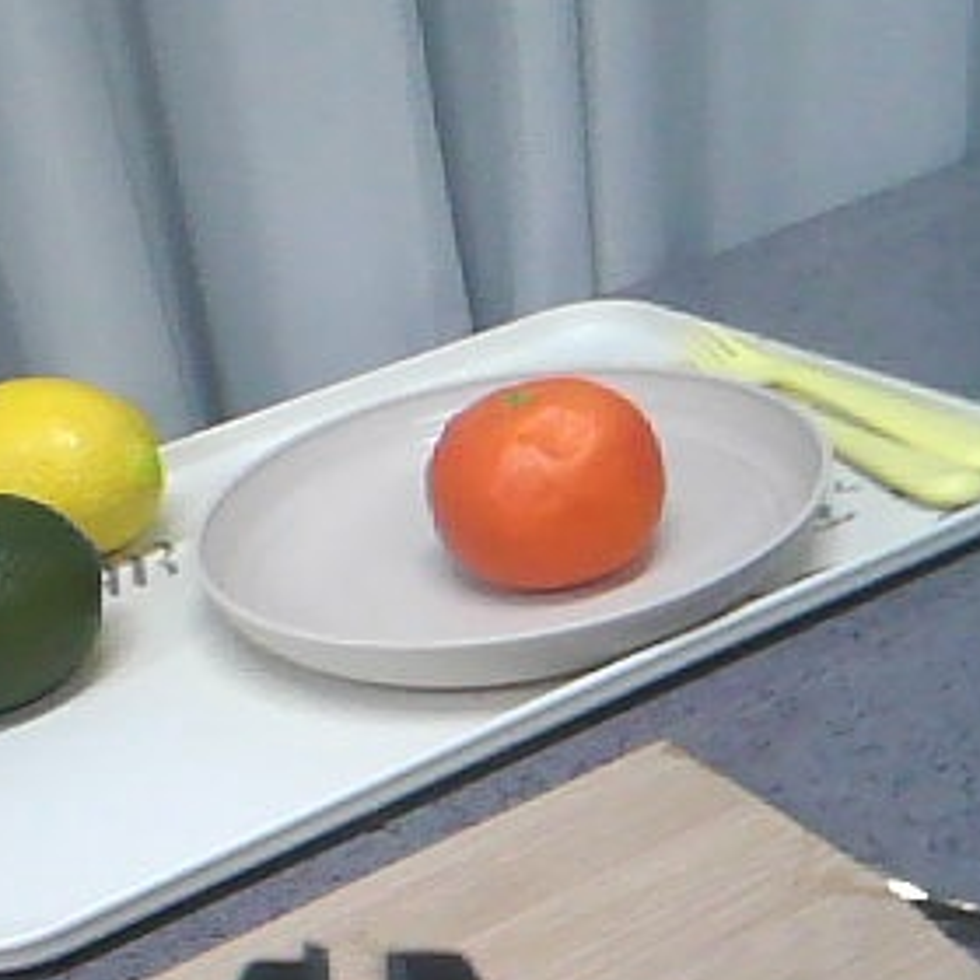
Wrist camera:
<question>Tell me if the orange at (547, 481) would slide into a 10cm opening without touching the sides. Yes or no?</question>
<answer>yes</answer>
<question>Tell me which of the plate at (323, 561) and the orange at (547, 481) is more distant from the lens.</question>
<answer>The plate is more distant.</answer>
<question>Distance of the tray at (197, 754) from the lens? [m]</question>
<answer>Its depth is about 0.480m.</answer>
